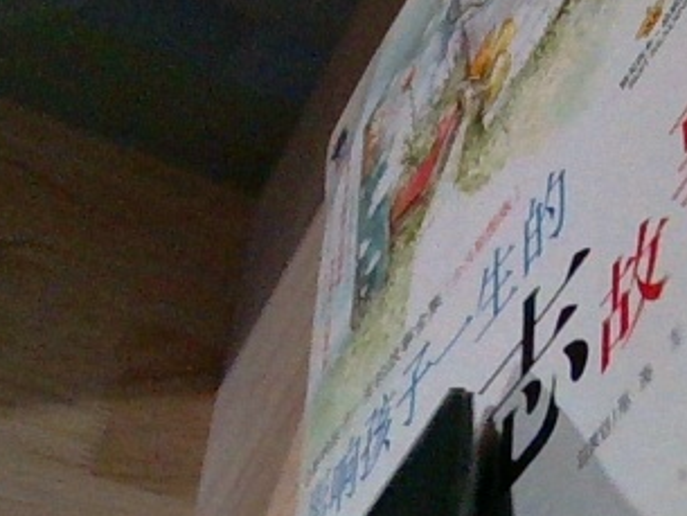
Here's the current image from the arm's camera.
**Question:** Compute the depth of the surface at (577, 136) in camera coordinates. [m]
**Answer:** 0.110 metres

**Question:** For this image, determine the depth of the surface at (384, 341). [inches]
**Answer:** 6.0 inches

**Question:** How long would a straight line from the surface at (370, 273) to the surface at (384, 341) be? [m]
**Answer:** 0.023 metres

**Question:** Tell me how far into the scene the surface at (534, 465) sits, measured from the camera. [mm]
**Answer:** 90 millimetres

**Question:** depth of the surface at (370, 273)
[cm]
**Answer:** 17.2 centimetres

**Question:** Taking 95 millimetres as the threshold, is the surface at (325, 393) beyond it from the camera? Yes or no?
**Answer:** yes

